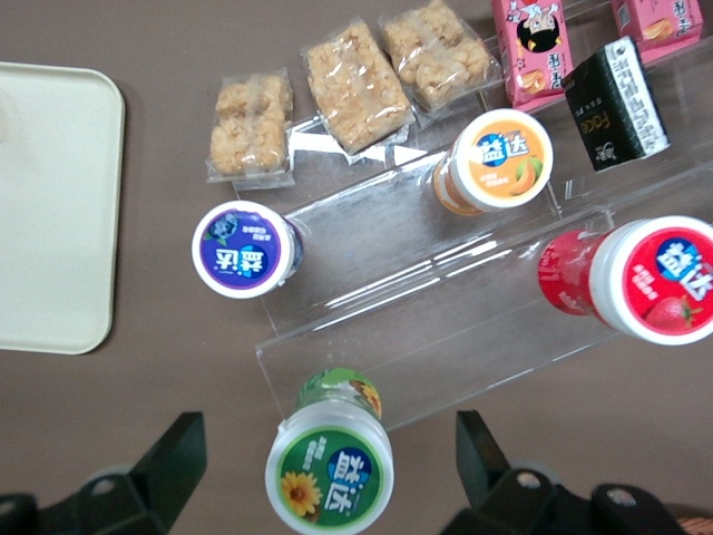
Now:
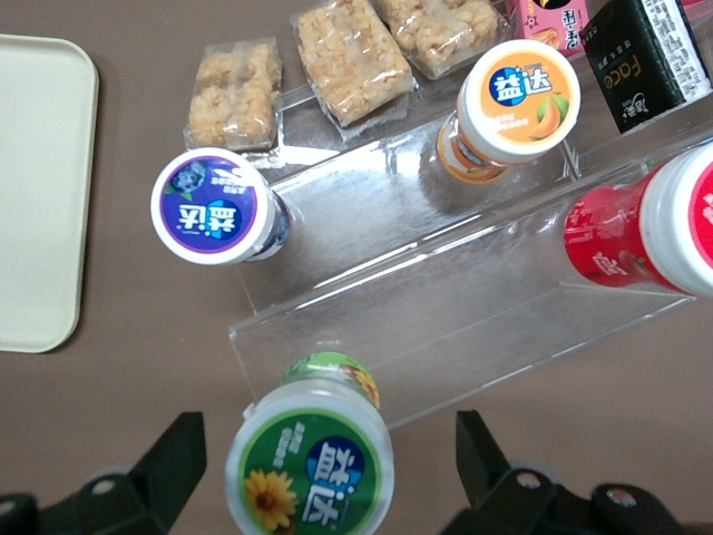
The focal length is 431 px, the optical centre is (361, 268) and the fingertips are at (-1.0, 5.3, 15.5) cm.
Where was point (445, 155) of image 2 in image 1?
[439, 191]
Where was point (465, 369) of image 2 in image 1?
[453, 381]
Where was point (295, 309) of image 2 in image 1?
[311, 331]
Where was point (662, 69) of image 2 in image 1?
[626, 127]
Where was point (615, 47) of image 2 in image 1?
[589, 101]
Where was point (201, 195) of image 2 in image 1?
[234, 241]
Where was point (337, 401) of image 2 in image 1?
[349, 420]
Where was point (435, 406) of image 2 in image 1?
[429, 411]
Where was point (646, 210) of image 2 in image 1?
[594, 269]
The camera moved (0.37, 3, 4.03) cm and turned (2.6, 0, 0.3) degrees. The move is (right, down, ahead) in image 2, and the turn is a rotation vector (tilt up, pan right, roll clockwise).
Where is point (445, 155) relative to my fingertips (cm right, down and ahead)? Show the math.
In image 1: (439, 191)
Lens distortion: small
Corrected for the turn = (439, 191) rotated by (-2.6, 0, -0.3) degrees = (438, 211)
Shift in y = 211 − 155 = 56 px
Pixels from centre = 211 − 268 = -57 px
Depth = (focal length × move down − pixels from centre × move ahead) / shift = (431 × 3 − (-57) × 4.03) / 56 = (1293 − (-229.71)) / 56 = 1522.71 / 56 = 27.2 cm
Right of the camera = (x − centre x) × depth / focal length = (445 − 361) × 27.2 / 431 = 5.3 cm
Down from the camera = (y − centre y) × depth / focal length = (155 − 268) × 27.2 / 431 = -7.1 cm
Offset = (right, down, depth) − fingertips = (5.3, -7.1, 27.2) − (-1.0, 5.3, 15.5) = (6.3, -12.4, 11.7) cm
Between the fingers? no
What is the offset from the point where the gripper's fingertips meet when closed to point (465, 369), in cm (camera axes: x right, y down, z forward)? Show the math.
In image 1: (453, 381)
Lens distortion: small
Corrected for the turn = (453, 381) rotated by (-2.6, 0, -0.3) degrees = (455, 402)
Shift in y = 402 − 369 = 33 px
Pixels from centre = 402 − 268 = 134 px
Depth = (focal length × move down − pixels from centre × move ahead) / shift = (431 × 3 − 134 × 4.03) / 33 = (1293 − 540.02) / 33 = 752.98 / 33 = 22.8 cm
Right of the camera = (x − centre x) × depth / focal length = (465 − 361) × 22.8 / 431 = 5.5 cm
Down from the camera = (y − centre y) × depth / focal length = (369 − 268) × 22.8 / 431 = 5.3 cm
Offset = (right, down, depth) − fingertips = (5.5, 5.3, 22.8) − (-1.0, 5.3, 15.5) = (6.5, 0.0, 7.3) cm
Between the fingers? no
